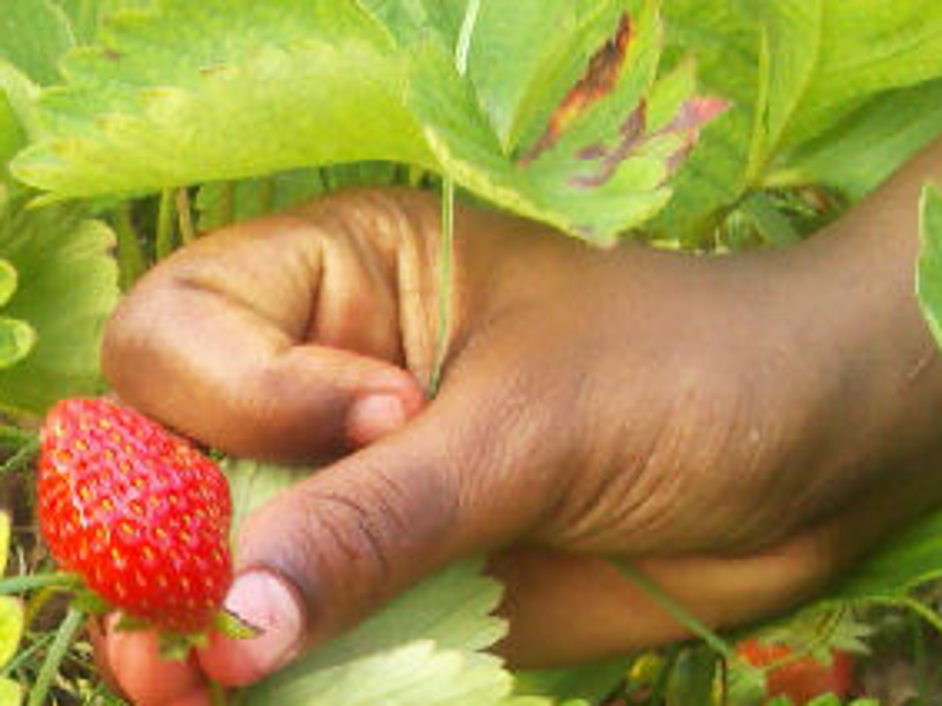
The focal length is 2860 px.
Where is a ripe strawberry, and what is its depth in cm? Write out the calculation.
Pixel: (134, 514)
Edges: (58, 404), (211, 624)
Size in the image = sqrt((211 - 58)^2 + (624 - 404)^2) = 268 px
Real size ≈ 3.9 cm
Depth = focal length * real size / size in the image = 2860 * 3.9 / 268 = 41.6 cm
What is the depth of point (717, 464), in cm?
50.8
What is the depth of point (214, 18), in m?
0.464
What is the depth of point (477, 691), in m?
0.414
